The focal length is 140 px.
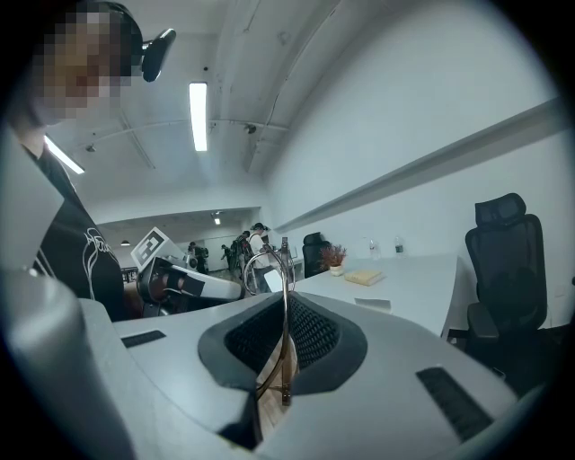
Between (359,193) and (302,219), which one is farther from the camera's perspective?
(302,219)

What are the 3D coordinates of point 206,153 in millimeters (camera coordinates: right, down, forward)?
(-1710, -1543, 2408)

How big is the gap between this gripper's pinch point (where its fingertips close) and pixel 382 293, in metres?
0.70

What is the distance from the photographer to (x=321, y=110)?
138.3 centimetres

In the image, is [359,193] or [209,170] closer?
[359,193]

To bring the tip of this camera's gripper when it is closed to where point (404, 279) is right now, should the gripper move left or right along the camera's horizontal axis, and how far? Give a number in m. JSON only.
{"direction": "right", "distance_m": 0.661}

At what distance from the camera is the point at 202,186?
2710mm

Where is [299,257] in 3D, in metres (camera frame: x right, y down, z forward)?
(0.231, 0.588, 2.519)

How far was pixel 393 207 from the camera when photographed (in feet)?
3.31

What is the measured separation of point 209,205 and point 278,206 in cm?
153.3

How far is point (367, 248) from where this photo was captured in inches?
50.99

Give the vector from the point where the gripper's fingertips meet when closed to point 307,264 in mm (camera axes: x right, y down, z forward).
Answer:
(309, 517, 1856)

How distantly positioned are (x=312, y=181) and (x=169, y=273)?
1.83 m

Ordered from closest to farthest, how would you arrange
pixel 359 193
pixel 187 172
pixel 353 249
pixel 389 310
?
pixel 389 310 < pixel 359 193 < pixel 353 249 < pixel 187 172

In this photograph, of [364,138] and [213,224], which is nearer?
[364,138]

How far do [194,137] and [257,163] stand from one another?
1593mm

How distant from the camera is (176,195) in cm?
245.0

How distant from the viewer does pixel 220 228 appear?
444.3 cm

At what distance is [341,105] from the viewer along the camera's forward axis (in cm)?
111.7

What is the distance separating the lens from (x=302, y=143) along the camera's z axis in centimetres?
183.1

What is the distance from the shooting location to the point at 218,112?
159.6 centimetres

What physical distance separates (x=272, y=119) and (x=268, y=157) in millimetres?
1036

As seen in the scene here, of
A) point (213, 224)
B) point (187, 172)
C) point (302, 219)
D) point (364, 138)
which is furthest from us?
point (213, 224)

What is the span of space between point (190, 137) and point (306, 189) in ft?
7.74

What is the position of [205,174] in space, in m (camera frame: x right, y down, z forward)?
(-1.901, -1.196, 2.756)

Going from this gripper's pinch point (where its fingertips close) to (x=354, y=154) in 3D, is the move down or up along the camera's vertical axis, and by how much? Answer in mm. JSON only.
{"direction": "up", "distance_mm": 745}

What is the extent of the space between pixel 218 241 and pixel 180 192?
223.2cm
